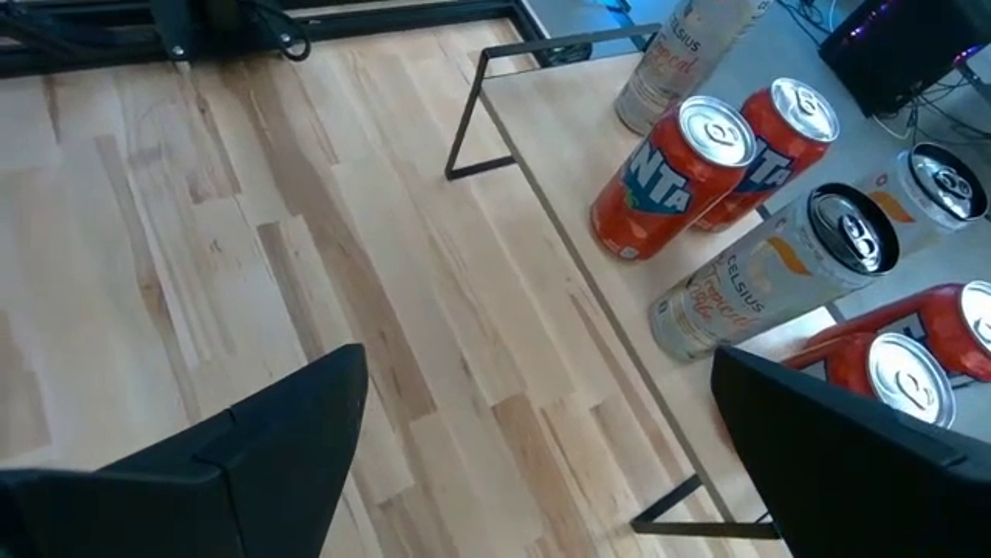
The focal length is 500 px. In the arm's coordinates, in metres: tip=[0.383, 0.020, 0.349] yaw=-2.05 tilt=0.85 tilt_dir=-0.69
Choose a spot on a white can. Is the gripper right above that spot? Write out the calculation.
White can: at (706, 24)
Going straight down, the gripper lands at: (418, 486)
Gap right in the picture ≈ 0.158 m
Gap up in the picture ≈ 0.292 m
Picture right, in the arm's axes = (cos(yaw), sin(yaw)) = (cos(-2.05), sin(-2.05)) = (-0.461, -0.887)
Picture up, in the arm's axes = (-sin(yaw), cos(yaw)) = (0.887, -0.461)
Move = gap right × picture right + gap up × picture up = 0.158 × (-0.461, -0.887) + 0.292 × (0.887, -0.461) = (0.186, -0.275) m
Goal = tip + move = (0.383, 0.020) + (0.186, -0.275) = (0.569, -0.255) m
Distance to move = √(0.186² + (-0.275)²) = 0.332 m
Lined up (within 0.02 m)? 0.332 ≥ 0.02, so no
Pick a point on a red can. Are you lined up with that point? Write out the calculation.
Red can: at (683, 169)
Going straight down, the gripper lands at: (418, 486)
Gap right in the picture ≈ 0.126 m
Gap up in the picture ≈ 0.165 m
Picture right, in the arm's axes = (cos(yaw), sin(yaw)) = (cos(-2.05), sin(-2.05)) = (-0.461, -0.887)
Picture up, in the arm's axes = (-sin(yaw), cos(yaw)) = (0.887, -0.461)
Move = gap right × picture right + gap up × picture up = 0.126 × (-0.461, -0.887) + 0.165 × (0.887, -0.461) = (0.088, -0.188) m
Goal = tip + move = (0.383, 0.020) + (0.088, -0.188) = (0.471, -0.168) m
Distance to move = √(0.088² + (-0.188)²) = 0.208 m
Lined up (within 0.02 m)? 0.208 ≥ 0.02, so no
